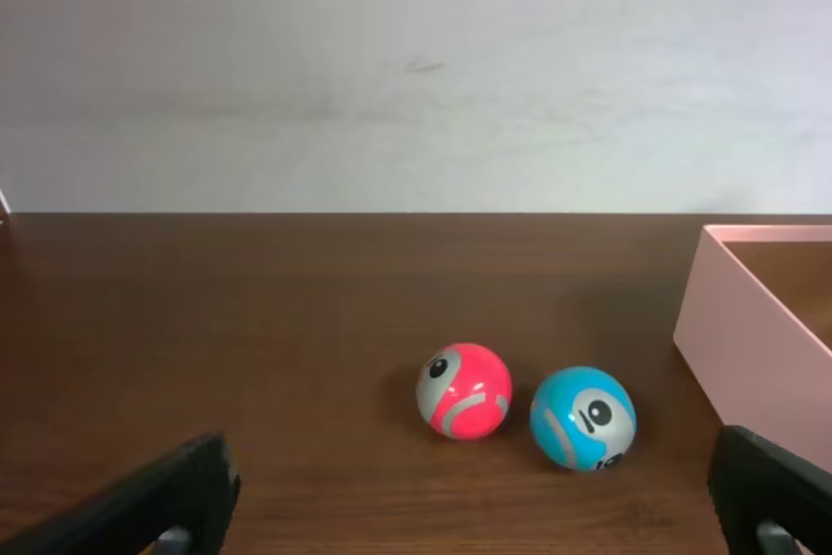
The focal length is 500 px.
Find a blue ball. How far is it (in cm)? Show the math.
Pixel: (584, 417)
Endpoints: (530, 418), (635, 418)
Apparent size = 635 − 530 = 105 px
Real size ≈ 5.7 cm
Depth = focal length × real size / apparent size = 500 × 5.7 / 105 = 27.1 cm
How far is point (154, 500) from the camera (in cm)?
7.2
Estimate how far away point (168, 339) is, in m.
0.393
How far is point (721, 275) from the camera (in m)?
0.328
